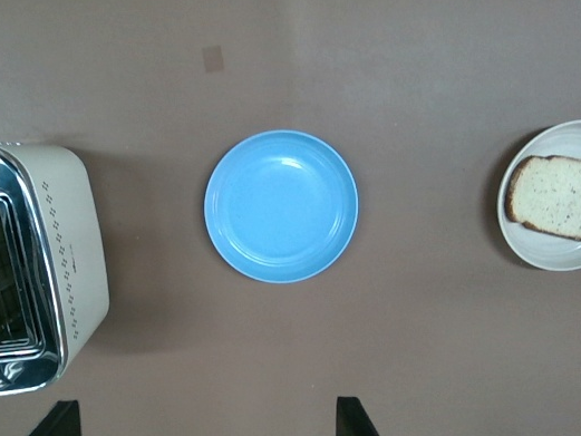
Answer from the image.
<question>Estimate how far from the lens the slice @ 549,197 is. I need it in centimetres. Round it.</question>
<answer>From where the picture was taken, the slice @ 549,197 is about 57 cm away.</answer>
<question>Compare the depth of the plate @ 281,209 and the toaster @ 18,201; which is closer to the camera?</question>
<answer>For the plate @ 281,209 versus the toaster @ 18,201, closer to the camera is the toaster.</answer>
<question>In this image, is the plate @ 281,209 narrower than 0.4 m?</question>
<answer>yep</answer>
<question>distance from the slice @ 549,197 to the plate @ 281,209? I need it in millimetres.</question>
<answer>The distance from the slice @ 549,197 to the plate @ 281,209 is 355 mm.</answer>
